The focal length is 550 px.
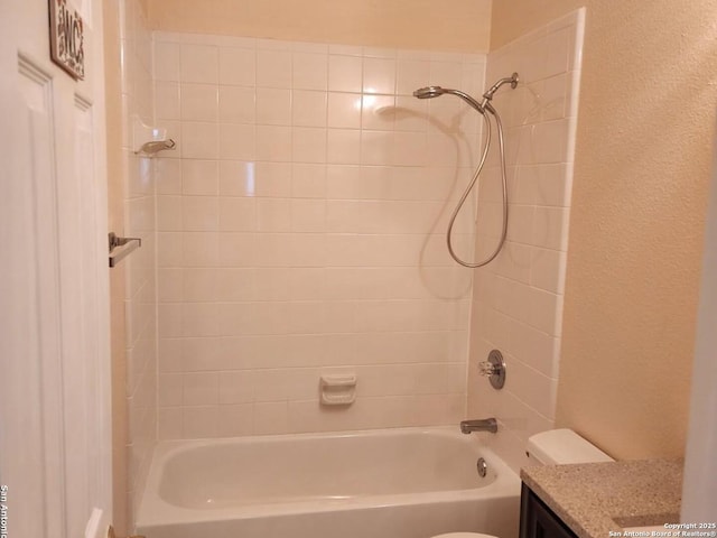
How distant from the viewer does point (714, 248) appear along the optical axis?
52 cm

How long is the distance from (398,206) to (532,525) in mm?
1441

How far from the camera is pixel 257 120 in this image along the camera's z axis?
2.26 metres

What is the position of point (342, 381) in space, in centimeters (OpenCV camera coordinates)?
(-7, 50, 243)

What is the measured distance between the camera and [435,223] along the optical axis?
2.46 m

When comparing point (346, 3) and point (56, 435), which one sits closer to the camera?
point (56, 435)

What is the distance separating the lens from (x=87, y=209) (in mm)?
809

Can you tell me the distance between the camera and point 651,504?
3.75 feet

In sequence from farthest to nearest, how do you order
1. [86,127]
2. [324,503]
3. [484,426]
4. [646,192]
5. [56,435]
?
[484,426] → [324,503] → [646,192] → [86,127] → [56,435]

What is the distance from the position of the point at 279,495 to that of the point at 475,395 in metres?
0.97

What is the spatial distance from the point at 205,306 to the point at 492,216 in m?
1.26

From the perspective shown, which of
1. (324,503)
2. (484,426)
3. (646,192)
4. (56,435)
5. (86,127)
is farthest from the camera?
(484,426)

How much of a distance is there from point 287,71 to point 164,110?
0.52 metres

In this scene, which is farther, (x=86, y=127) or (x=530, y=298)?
(x=530, y=298)

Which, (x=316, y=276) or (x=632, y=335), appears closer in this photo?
(x=632, y=335)

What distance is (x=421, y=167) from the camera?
2418 mm

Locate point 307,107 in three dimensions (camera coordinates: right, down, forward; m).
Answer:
(-0.21, -0.67, 2.29)

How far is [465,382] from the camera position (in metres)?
2.60

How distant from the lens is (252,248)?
2332mm

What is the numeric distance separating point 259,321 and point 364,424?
68cm

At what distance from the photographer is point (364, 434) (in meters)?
2.49

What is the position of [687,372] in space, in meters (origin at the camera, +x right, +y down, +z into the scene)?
(0.78, 0.25, 1.32)

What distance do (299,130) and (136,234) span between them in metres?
0.82
